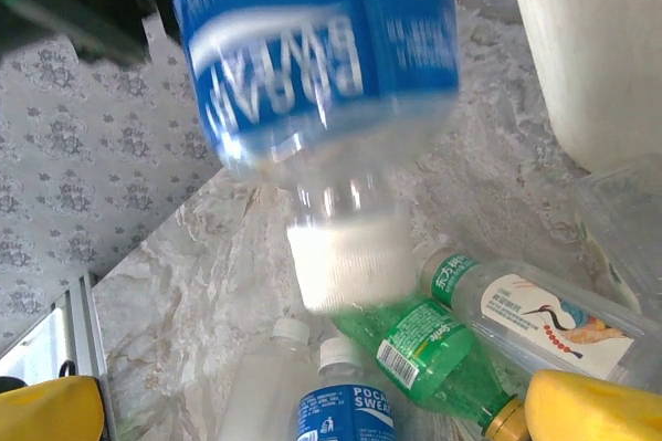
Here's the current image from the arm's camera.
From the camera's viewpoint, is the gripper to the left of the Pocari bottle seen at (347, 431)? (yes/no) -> Yes
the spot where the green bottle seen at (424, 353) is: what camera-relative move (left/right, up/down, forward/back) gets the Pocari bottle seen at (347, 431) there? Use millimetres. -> Right 48 mm, up 45 mm, forward 8 mm
